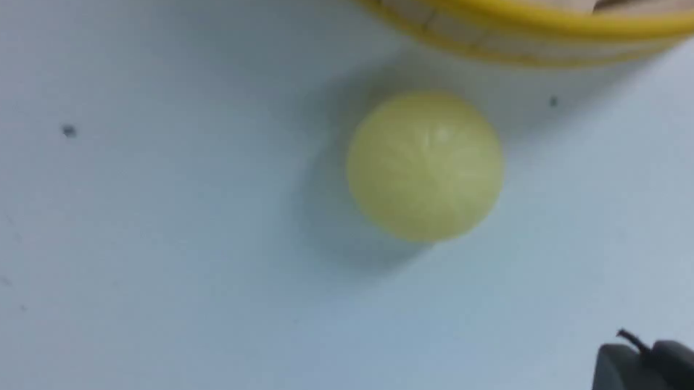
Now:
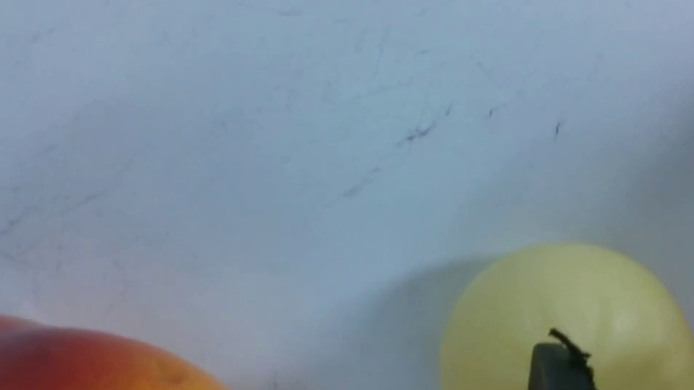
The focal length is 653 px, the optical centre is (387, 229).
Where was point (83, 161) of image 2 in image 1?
out of view
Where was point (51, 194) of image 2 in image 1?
out of view
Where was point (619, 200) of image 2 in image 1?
out of view
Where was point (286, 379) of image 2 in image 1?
out of view
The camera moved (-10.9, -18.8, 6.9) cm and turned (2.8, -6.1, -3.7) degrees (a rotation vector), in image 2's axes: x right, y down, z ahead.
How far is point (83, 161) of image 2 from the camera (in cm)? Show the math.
Match in image 1: out of view, so can't triangulate
Depth by eye ≈ 16.2 cm
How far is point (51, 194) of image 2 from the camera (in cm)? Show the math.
Match in image 1: out of view, so can't triangulate
Depth by eye ≈ 16.3 cm
